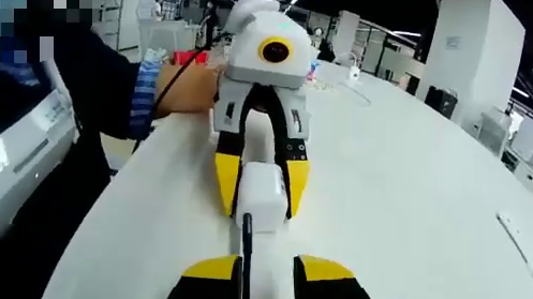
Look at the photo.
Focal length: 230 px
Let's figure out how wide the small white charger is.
3.6 cm
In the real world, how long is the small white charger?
5.6 cm
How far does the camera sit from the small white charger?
16.1 cm
